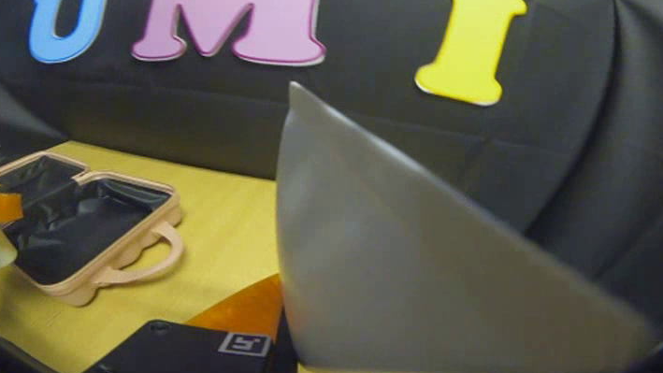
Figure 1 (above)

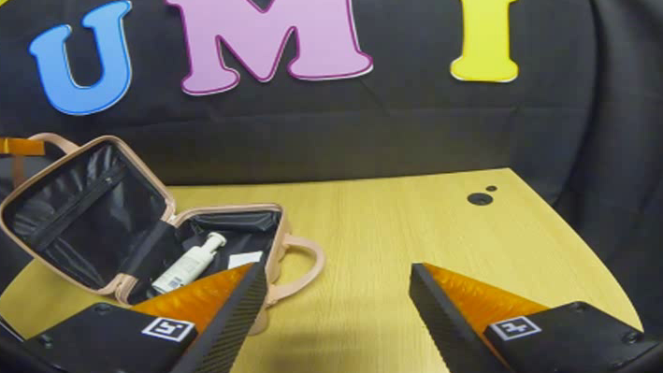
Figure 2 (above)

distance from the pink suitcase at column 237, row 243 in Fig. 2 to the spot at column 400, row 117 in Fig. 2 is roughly 41.6 cm
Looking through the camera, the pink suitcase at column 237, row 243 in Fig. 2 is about 50.4 cm away.
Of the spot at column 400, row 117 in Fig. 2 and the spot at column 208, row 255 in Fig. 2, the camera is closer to the spot at column 208, row 255 in Fig. 2.
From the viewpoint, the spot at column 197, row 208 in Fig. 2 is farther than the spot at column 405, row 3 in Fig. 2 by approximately 10.8 cm.
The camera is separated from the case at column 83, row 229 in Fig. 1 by 35.1 cm.
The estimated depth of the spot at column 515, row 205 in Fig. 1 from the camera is 58.9 cm.
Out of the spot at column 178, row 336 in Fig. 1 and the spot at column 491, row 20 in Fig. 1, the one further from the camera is the spot at column 491, row 20 in Fig. 1.
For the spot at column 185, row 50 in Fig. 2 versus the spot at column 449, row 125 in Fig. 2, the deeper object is the spot at column 449, row 125 in Fig. 2.
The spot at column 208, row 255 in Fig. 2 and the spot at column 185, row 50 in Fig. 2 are 42.7 cm apart.
